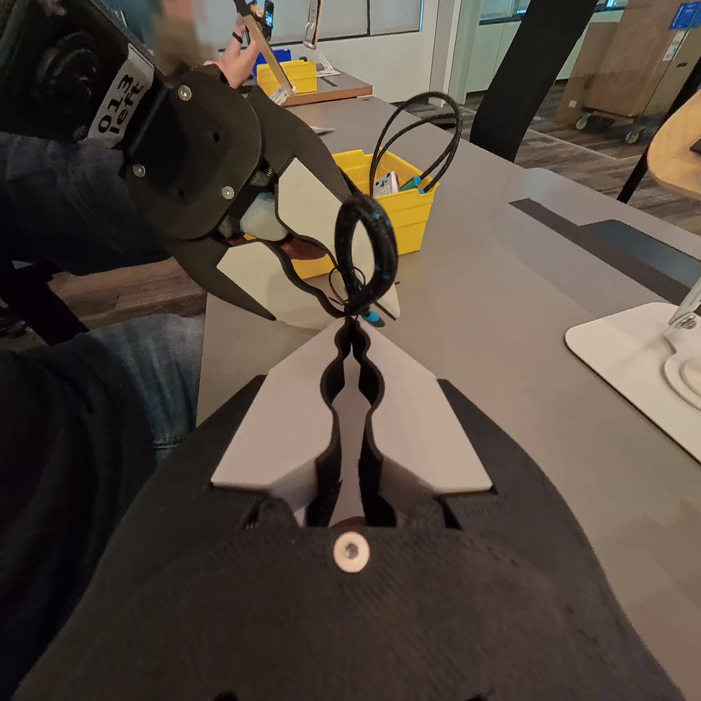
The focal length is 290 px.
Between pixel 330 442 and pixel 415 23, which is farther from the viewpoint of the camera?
pixel 415 23

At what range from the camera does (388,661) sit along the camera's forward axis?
0.128 feet

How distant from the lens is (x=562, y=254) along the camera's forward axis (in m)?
0.45

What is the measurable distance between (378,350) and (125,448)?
0.30 metres

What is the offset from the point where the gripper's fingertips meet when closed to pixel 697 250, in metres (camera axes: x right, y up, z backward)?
(0.517, 0.134, -0.286)

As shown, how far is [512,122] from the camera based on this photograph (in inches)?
38.05

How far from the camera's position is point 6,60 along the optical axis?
0.218 ft

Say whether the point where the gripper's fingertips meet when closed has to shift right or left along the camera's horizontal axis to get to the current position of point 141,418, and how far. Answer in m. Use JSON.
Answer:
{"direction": "left", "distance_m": 0.222}

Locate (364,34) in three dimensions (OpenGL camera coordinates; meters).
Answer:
(0.177, 4.082, -3.804)

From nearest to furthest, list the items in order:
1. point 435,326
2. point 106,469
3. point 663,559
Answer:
point 663,559 < point 106,469 < point 435,326

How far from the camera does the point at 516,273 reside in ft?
1.41

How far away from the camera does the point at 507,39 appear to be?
13.013 ft

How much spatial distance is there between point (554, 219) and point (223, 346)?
59.4 centimetres

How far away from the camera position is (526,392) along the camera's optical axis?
11.65 inches

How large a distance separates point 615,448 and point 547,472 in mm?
68

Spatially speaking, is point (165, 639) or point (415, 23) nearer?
point (165, 639)

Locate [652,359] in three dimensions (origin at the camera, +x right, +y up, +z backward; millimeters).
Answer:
(316, -9, -308)

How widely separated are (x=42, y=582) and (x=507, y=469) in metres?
0.30

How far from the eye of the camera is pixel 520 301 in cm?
38.8

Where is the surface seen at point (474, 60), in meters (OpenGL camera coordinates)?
(1.704, 3.982, -4.043)

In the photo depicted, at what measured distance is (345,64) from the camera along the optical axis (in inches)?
153.57

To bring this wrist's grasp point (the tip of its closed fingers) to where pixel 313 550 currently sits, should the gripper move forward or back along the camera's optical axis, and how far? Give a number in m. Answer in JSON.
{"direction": "back", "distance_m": 0.103}

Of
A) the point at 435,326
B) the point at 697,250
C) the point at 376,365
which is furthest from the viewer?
the point at 697,250

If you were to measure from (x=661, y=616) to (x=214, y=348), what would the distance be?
43.7 centimetres

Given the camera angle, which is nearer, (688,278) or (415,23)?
(688,278)

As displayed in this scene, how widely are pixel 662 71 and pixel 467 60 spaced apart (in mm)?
2493

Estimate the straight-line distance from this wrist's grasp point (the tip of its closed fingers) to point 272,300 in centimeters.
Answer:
4.4
